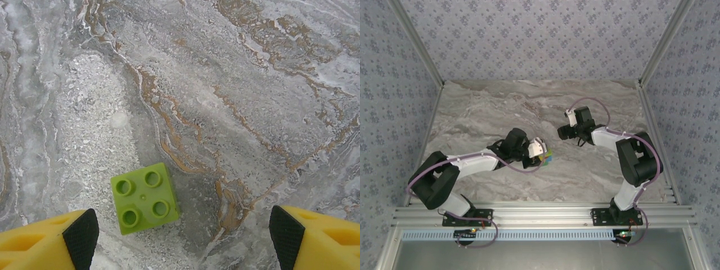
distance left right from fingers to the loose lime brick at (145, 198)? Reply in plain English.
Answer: Laterally, the loose lime brick at (145, 198) lies away from the gripper tips by 20 mm to the left.
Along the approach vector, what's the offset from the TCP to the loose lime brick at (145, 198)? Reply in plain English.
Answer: Ignoring sideways offset, the loose lime brick at (145, 198) is ahead of the fingertips along the tool axis by 23 mm.
